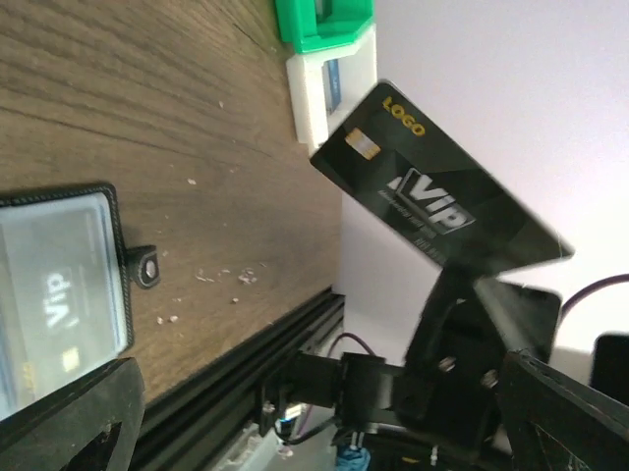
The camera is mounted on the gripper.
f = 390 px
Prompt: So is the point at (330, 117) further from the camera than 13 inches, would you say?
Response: yes

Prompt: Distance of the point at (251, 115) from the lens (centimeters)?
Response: ~37.9 centimeters

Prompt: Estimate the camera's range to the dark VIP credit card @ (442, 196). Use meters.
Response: ~0.134 meters

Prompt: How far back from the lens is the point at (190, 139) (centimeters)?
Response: ~29.2 centimeters

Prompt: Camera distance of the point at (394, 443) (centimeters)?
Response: ~76.3 centimeters

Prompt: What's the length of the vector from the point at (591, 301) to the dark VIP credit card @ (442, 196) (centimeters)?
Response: ~71.2 centimeters

